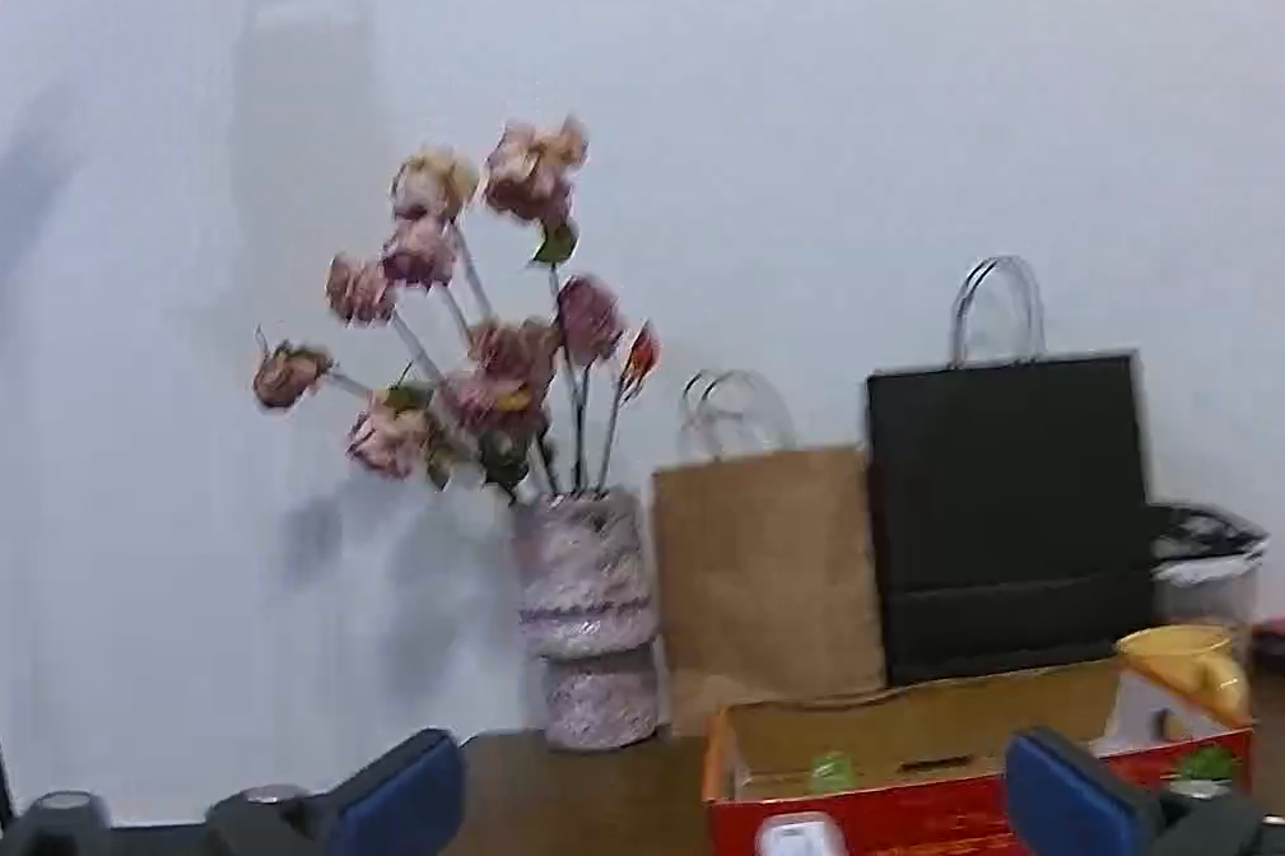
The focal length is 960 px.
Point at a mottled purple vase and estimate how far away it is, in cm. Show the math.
Pixel: (590, 619)
Endpoints: (521, 630), (655, 613)
Apparent span = sqrt((655 - 521)^2 + (630 - 613)^2) = 135 px
Physical span: about 12.7 cm
Distance from the camera = focal length * physical span / apparent span = 960 * 12.7 / 135 = 90.3 cm
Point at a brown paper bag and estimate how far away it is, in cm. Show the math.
Pixel: (767, 584)
Endpoints: (660, 598), (874, 577)
Apparent span = sqrt((874 - 660)^2 + (598 - 577)^2) = 215 px
Physical span: about 21.2 cm
Distance from the camera = focal length * physical span / apparent span = 960 * 21.2 / 215 = 94.7 cm
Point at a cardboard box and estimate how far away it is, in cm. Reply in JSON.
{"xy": [922, 820], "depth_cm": 50.2}
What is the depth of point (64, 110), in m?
1.023
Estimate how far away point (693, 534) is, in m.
0.927
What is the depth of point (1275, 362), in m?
0.910
